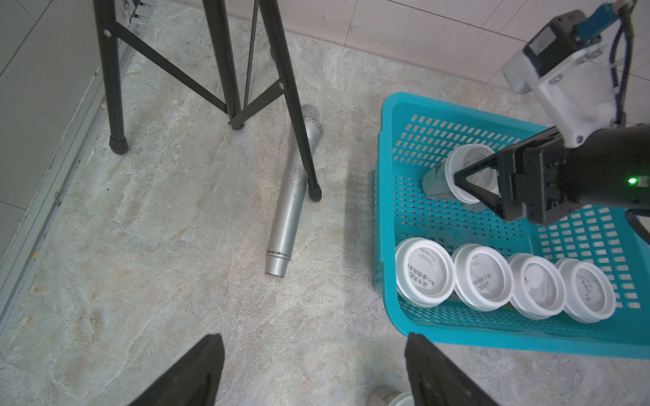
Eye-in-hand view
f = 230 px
**Need depth of the grey microphone at (292, 197) from the camera. Measure in mm. No need to be exact. Say it as you would aloud.**
two hundred ninety-four millimetres

**Give me the range from the camera to the teal basket at (381, 210). Measure in mm. No need to be exact. Say it as you would aloud.**
two hundred thirty millimetres

**Can you tell how far point (220, 145) is from the camera? Measure in mm. No need to be exact. Say it as you would aloud.**
three hundred thirty millimetres

**Please determine how far apart the grey microphone at (292, 197) and point (252, 381) are. Measure in mm. No need to be exact. Say it as you would aloud.**
two hundred one millimetres

**Estimate the distance that separates the teal basket at (381, 210) and point (136, 110). Measure in mm. No need to be exact. Say it as you would aloud.**
three hundred sixty-one millimetres

**What's the distance to point (341, 207) from the camera position? Measure in mm. No need to be exact. Say it as you would aloud.**
three hundred thirty-six millimetres

